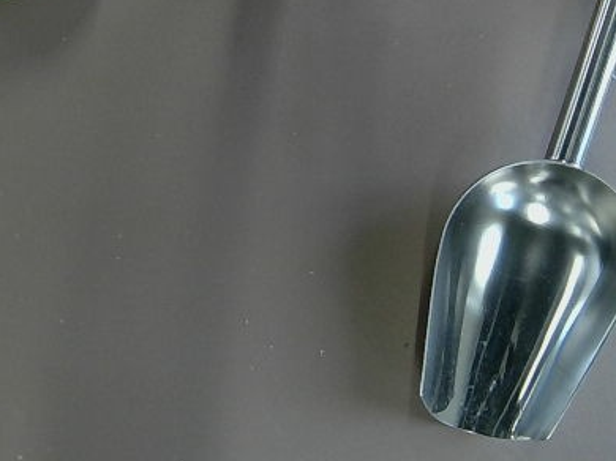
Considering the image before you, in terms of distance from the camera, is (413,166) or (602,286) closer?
(602,286)

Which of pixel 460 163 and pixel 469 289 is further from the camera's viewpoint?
pixel 460 163

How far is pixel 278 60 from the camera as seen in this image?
1.329 feet

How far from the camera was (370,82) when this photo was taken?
406 mm

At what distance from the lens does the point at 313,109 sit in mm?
404

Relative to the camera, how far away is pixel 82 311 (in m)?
0.393

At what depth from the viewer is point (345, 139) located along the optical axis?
15.90 inches

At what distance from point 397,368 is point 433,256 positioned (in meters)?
0.063

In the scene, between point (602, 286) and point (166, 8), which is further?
point (166, 8)

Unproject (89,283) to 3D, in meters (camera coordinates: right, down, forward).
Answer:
(-0.118, 0.028, 0.394)

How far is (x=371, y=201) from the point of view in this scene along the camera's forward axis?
1.320ft

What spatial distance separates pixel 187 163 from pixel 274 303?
0.090 meters

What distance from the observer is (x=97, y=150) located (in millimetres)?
398

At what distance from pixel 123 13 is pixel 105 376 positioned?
0.657 ft

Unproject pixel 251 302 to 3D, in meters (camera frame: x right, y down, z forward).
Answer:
(-0.030, 0.039, 0.397)

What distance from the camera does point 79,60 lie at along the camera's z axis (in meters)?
0.400

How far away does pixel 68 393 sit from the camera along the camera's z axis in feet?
1.281

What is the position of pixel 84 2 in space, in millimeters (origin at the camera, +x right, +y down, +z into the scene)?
(-126, -129, 402)

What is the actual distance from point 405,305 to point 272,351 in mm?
76

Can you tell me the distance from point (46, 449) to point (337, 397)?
0.155m
